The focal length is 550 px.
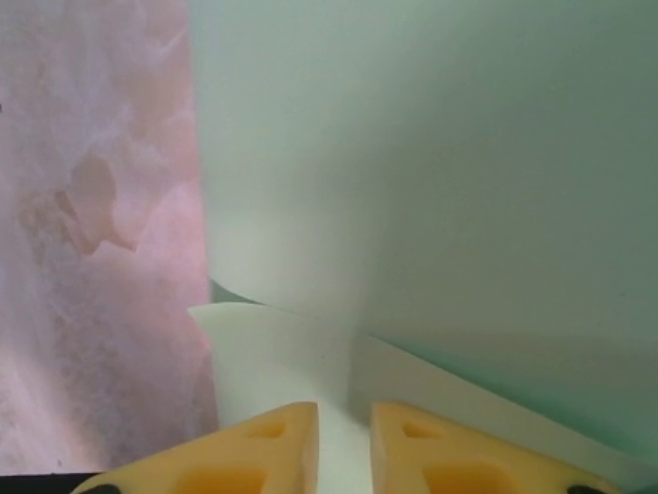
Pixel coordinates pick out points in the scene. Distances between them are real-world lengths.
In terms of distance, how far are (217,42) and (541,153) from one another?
6.4 centimetres

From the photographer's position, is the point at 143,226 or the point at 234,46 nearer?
the point at 234,46

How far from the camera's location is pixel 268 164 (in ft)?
0.327

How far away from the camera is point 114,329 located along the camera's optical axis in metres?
0.161

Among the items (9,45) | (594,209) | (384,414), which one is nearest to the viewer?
(594,209)

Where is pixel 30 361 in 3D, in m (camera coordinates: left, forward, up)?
(0.117, 0.220, -0.045)

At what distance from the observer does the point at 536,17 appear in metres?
0.062

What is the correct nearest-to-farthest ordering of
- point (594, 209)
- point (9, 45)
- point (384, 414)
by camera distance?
point (594, 209)
point (384, 414)
point (9, 45)

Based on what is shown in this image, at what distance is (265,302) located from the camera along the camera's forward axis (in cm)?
11.0

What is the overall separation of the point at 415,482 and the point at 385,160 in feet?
0.144

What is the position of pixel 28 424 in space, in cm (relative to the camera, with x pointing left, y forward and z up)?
(12.8, 24.1, -7.6)

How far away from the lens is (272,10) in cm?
9.0

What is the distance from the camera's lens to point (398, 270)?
0.086 m

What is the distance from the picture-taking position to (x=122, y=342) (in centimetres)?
15.9

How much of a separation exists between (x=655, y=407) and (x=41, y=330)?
20.0 cm

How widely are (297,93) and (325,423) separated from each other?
61 mm

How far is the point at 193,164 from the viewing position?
0.115 metres

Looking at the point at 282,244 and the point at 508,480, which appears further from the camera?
the point at 282,244

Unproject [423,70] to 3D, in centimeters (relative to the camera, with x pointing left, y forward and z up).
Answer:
(-1.3, 7.4, 2.4)

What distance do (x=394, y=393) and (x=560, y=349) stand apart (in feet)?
0.101

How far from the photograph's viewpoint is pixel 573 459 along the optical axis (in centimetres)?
7.3

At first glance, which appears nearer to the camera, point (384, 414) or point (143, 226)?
point (384, 414)
